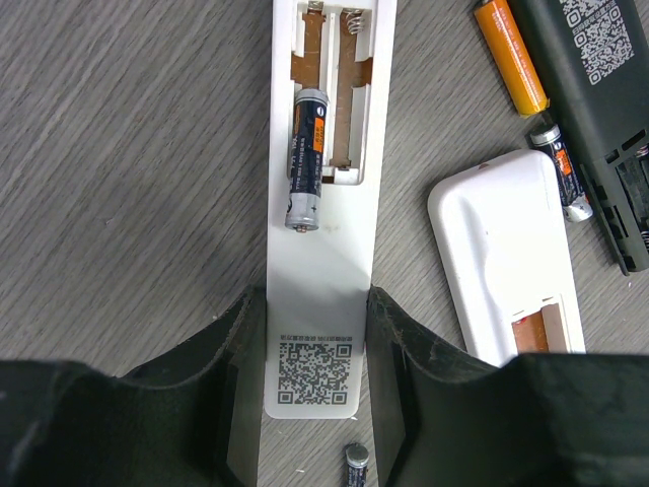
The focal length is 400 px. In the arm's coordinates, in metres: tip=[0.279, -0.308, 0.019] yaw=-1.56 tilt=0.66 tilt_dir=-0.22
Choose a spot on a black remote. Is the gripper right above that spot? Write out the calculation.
Black remote: pixel (607, 101)
Where the gripper would land: (316, 294)
Gap right in the picture: about 0.107 m
Gap up in the picture: about 0.070 m
Picture right, in the arm's axes = (cos(yaw), sin(yaw)) = (cos(-1.56), sin(-1.56)) = (0.011, -1.000)
Picture up, in the arm's axes = (-sin(yaw), cos(yaw)) = (1.000, 0.011)
Move = gap right * picture right + gap up * picture up = 0.107 * (0.011, -1.000) + 0.070 * (1.000, 0.011) = (0.071, -0.106) m
New position = tip + move = (0.279, -0.308) + (0.071, -0.106) = (0.350, -0.414) m
Length of the move = sqrt(0.071^2 + (-0.106)^2) = 0.128 m
Lined up (within 0.02 m)? 0.128 >= 0.02, so no
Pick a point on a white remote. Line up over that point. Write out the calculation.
White remote: pixel (325, 254)
Where the gripper would land: (316, 294)
Gap right in the picture: about 0.000 m
Gap up in the picture: about 0.020 m
Picture right, in the arm's axes = (cos(yaw), sin(yaw)) = (cos(-1.56), sin(-1.56)) = (0.011, -1.000)
Picture up, in the arm's axes = (-sin(yaw), cos(yaw)) = (1.000, 0.011)
Move = gap right * picture right + gap up * picture up = 0.000 * (0.011, -1.000) + 0.020 * (1.000, 0.011) = (0.020, 0.000) m
New position = tip + move = (0.279, -0.308) + (0.020, 0.000) = (0.299, -0.308) m
Length of the move = sqrt(0.020^2 + 0.000^2) = 0.02000 m
Already lined up (within 0.02 m)? 0.02000 >= 0.02, so no
